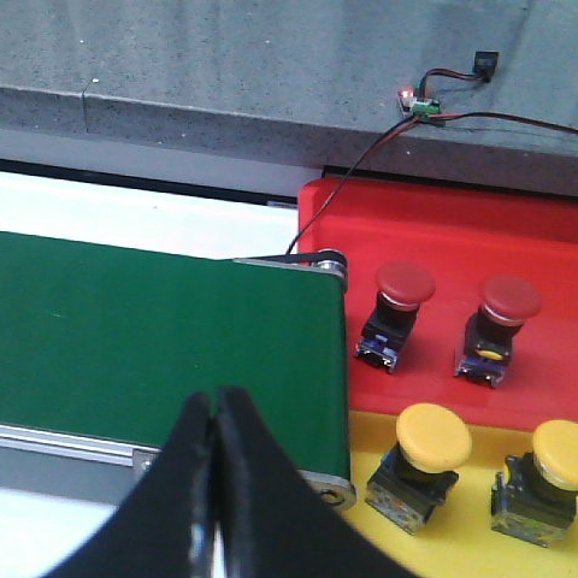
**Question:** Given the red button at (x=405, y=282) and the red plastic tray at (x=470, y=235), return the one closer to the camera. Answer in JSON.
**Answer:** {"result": "red button"}

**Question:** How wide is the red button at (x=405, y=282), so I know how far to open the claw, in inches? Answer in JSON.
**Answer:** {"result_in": 1.4}

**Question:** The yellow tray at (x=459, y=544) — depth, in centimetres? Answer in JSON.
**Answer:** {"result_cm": 33.9}

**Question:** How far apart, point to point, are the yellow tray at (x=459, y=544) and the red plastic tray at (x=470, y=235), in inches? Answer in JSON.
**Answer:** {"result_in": 11.6}

